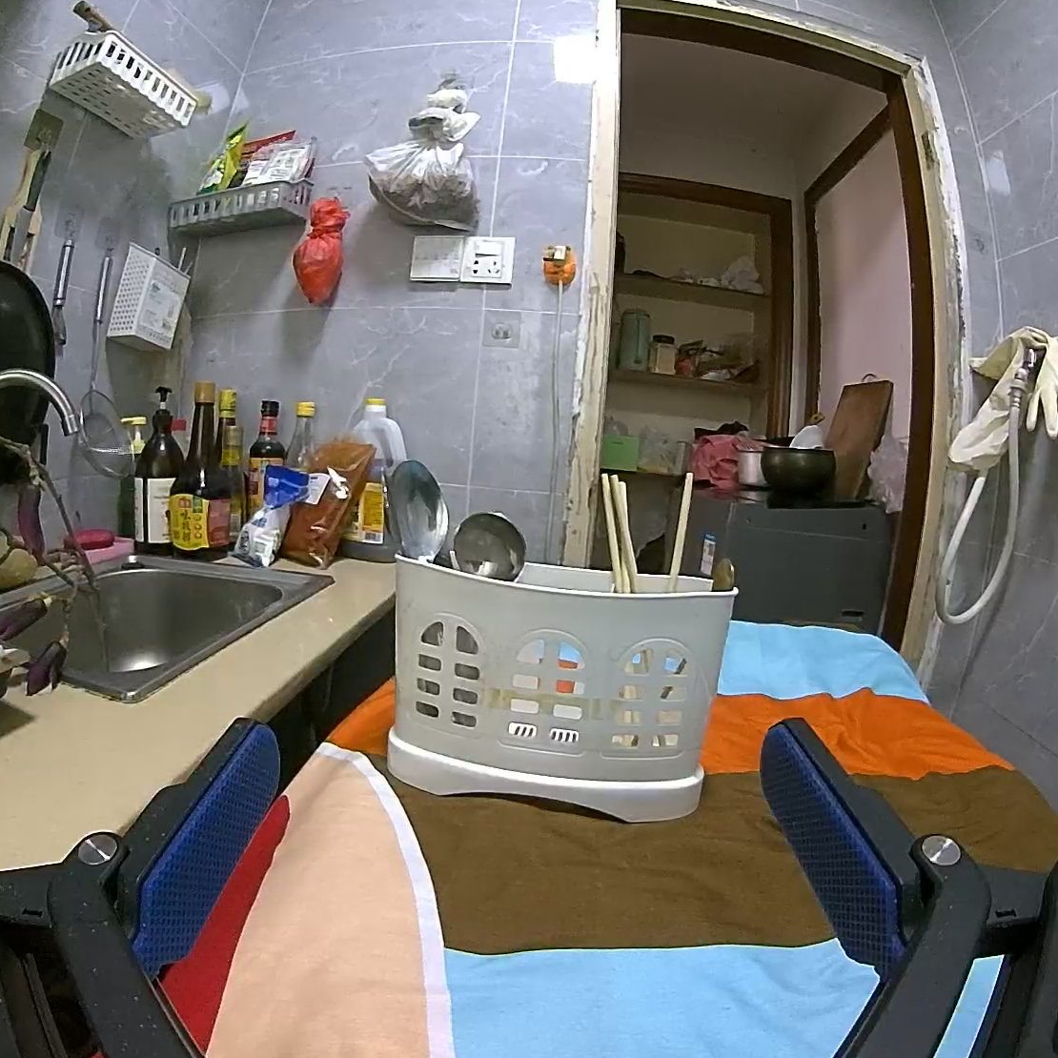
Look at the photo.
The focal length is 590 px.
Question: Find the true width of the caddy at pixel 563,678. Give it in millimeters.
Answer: 172

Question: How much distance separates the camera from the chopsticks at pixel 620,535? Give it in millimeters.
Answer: 346

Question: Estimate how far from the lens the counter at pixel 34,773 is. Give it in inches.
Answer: 9.3

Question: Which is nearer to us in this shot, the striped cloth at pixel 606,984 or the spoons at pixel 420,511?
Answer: striped cloth

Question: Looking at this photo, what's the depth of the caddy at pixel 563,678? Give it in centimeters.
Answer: 28.9

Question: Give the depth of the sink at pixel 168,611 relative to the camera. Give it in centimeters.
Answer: 73.0

